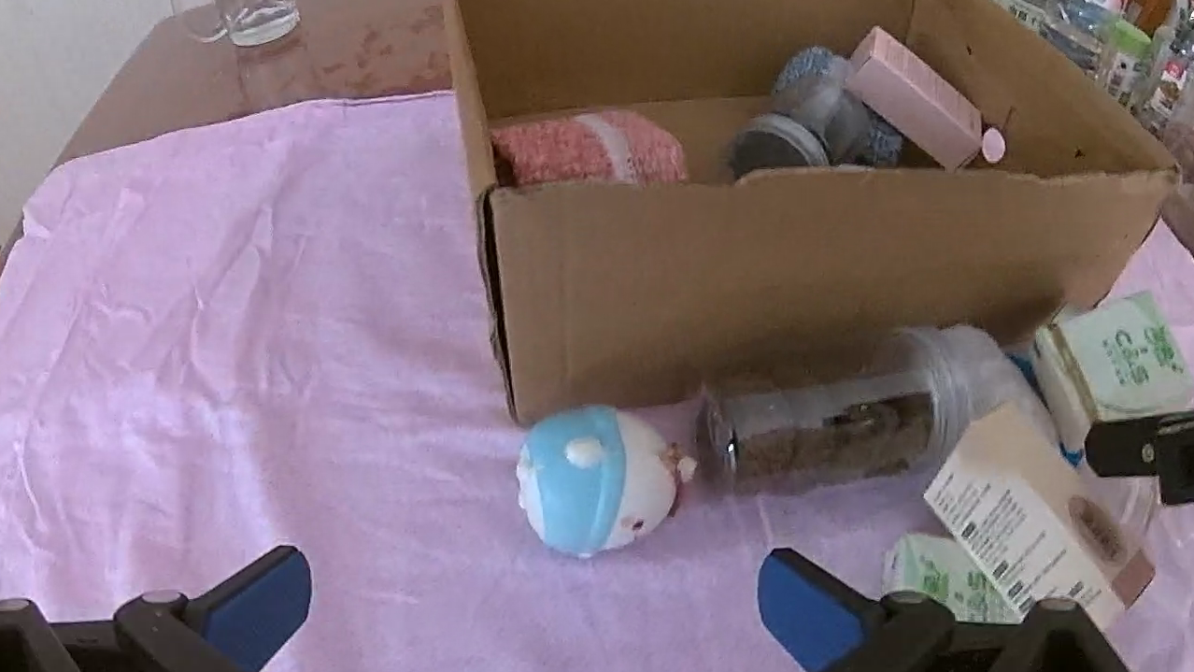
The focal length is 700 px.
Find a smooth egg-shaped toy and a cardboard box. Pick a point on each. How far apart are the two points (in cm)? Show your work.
Smooth egg-shaped toy: at (595, 481), depth ≈ 19.3 cm
Cardboard box: at (777, 285), depth ≈ 20.1 cm
Offset in the image plane ≈ 8.1 cm
Depth offset = 20.1 − 19.3 = 0.8 cm
Total distance = √(offset in the image plane² + depth offset²) = √(8.1² + 0.8²) = 8.1 cm
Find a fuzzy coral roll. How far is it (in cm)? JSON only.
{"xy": [590, 150], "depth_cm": 29.6}
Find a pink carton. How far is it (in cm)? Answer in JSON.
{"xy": [917, 98], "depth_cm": 29.4}
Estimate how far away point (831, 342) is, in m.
0.225
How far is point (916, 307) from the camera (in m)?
0.220
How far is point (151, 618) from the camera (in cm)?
8.4
